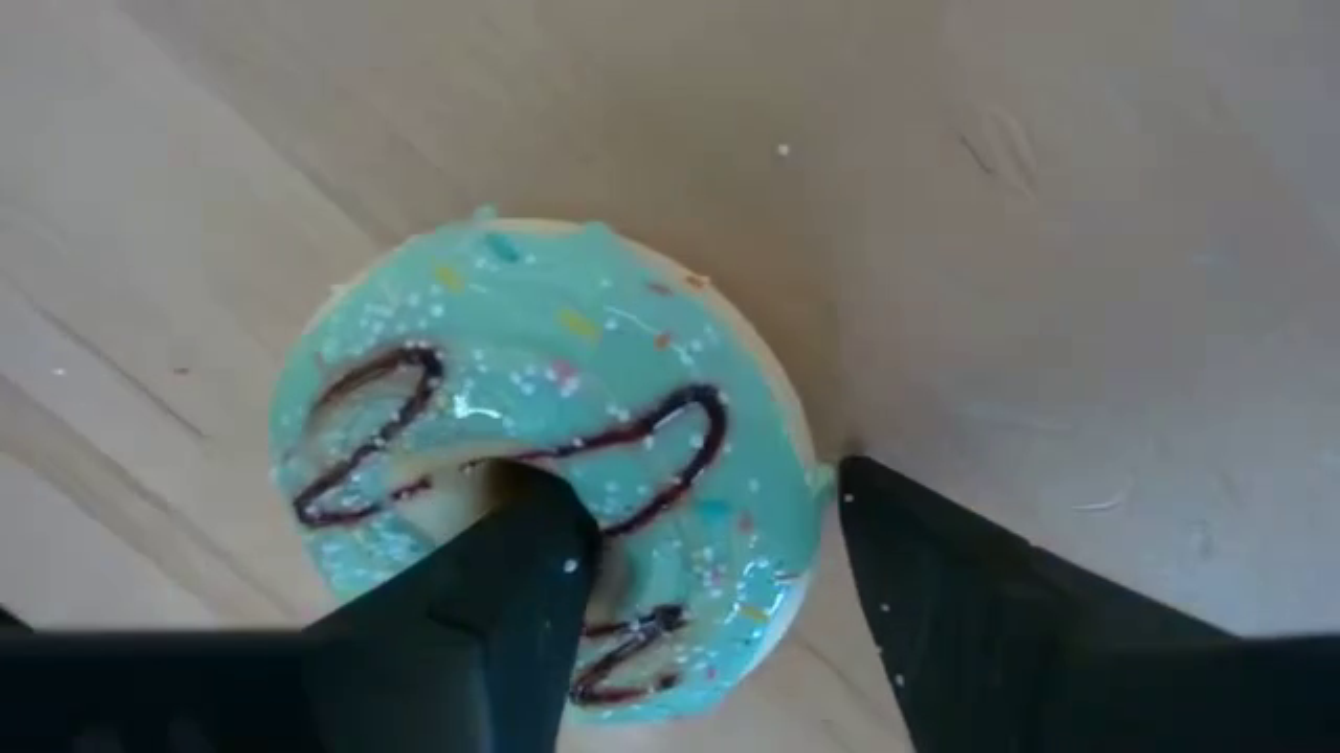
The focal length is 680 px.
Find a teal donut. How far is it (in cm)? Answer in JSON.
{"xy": [524, 438], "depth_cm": 8.5}
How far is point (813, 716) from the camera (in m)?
0.12
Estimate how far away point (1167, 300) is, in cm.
8.0
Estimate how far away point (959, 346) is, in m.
0.09
